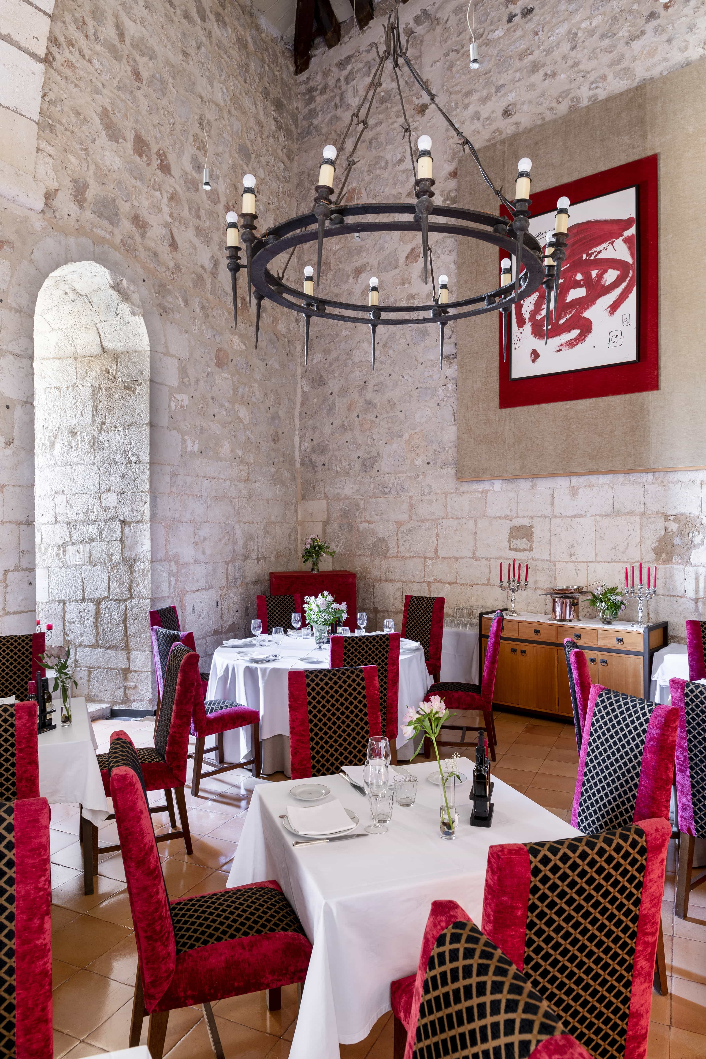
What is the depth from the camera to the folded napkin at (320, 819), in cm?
192.4
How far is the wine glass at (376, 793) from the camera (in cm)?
191.2
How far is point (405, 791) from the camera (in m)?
2.057
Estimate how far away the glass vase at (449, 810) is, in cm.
187.1
